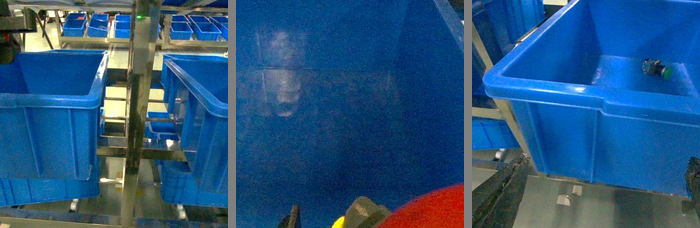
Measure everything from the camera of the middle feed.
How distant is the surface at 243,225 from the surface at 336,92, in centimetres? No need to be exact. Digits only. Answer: 26
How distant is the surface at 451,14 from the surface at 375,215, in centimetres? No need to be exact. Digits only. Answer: 35
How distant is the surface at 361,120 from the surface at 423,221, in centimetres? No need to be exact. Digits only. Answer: 44
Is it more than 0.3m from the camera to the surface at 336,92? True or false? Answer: true
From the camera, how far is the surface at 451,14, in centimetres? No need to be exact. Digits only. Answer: 40
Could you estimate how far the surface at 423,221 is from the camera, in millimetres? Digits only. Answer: 61
